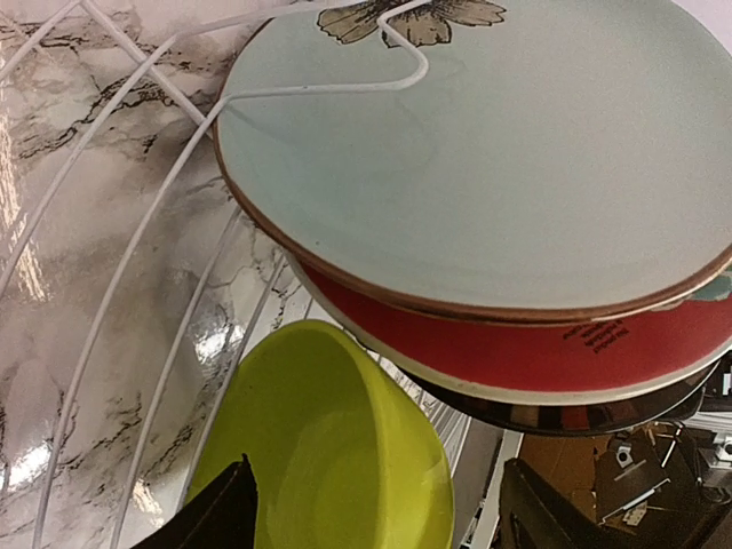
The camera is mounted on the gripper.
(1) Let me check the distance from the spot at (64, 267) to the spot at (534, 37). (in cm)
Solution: around 18.7 cm
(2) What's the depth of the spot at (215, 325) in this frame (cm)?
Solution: around 15.5 cm
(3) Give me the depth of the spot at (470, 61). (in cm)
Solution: around 12.0 cm
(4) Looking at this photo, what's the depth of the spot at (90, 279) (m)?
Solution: around 0.105 m
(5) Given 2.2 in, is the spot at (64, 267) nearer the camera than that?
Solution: no
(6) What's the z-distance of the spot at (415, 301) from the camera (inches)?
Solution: around 3.0 in
